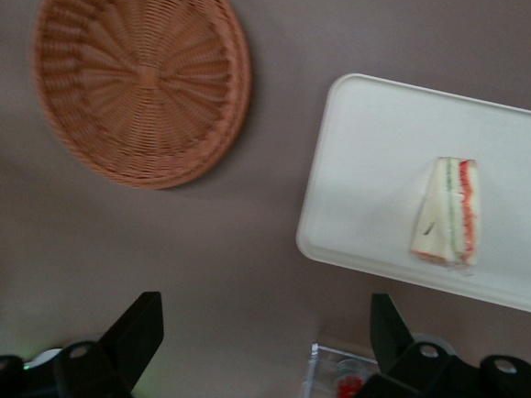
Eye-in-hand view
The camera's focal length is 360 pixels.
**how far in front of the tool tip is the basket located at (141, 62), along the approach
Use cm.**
34.9 cm

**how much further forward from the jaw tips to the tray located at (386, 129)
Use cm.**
32.8 cm

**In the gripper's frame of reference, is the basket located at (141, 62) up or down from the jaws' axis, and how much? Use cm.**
16.0 cm up

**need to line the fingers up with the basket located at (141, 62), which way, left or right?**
left

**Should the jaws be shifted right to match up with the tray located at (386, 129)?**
yes

